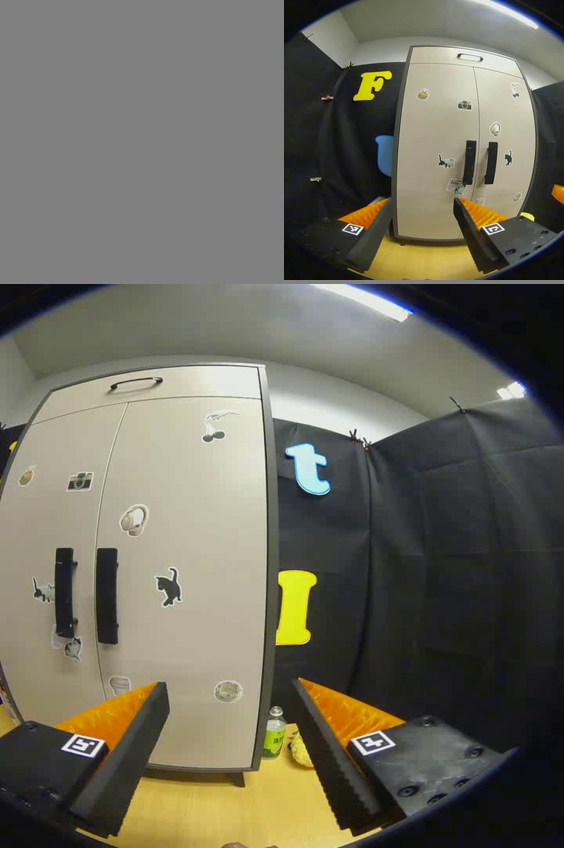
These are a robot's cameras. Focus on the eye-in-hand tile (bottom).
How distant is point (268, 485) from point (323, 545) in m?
0.817

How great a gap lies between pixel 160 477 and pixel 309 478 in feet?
3.171

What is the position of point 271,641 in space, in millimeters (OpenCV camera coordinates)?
(-11, 122, 346)

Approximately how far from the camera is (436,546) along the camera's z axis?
911 mm

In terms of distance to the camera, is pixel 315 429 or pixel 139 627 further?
pixel 315 429

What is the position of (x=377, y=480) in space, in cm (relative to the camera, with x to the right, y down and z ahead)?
(52.4, -50.4, 119.8)

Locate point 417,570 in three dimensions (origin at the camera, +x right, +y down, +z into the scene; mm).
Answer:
(590, 16, 975)

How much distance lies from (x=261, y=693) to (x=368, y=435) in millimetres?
1679

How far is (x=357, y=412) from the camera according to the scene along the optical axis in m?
1.381

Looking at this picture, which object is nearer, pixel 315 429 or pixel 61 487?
pixel 61 487

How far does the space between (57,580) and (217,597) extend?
0.765ft

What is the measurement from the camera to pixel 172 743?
0.963 ft

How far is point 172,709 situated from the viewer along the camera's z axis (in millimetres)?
299

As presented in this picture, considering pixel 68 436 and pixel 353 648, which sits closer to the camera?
pixel 68 436

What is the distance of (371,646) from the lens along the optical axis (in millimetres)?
1053

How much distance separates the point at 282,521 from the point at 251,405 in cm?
73.2

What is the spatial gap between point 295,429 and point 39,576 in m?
1.339

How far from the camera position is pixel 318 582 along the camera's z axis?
3.666 feet

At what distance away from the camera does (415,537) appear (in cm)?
100.5

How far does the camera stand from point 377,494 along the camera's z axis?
118.5 centimetres

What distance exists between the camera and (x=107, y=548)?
0.266 meters
